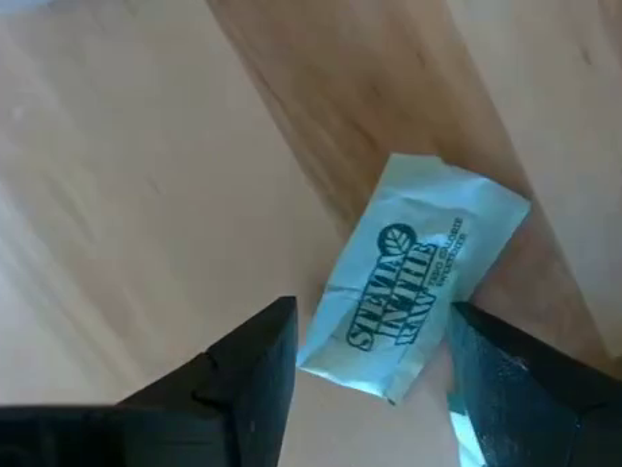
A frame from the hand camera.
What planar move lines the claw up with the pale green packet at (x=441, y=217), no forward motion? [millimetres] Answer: right 13, up 27
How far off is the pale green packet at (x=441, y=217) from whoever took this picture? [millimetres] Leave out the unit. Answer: 102
